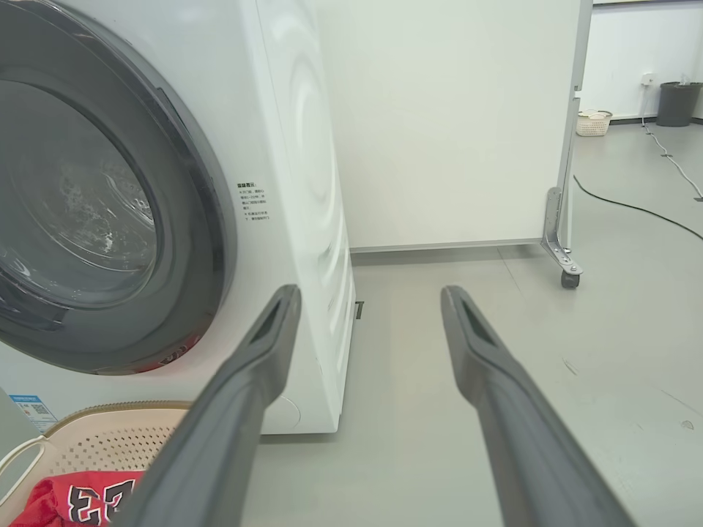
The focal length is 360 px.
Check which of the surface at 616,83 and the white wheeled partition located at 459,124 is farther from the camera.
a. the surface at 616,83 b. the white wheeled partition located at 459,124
a
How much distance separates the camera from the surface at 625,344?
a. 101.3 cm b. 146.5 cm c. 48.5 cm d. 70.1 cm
d
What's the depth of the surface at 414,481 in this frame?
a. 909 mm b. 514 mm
b
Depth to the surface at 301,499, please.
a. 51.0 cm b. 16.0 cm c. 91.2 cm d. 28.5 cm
a
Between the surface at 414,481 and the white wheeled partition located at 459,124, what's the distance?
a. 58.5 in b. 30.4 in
b
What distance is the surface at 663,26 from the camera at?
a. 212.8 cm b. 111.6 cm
a
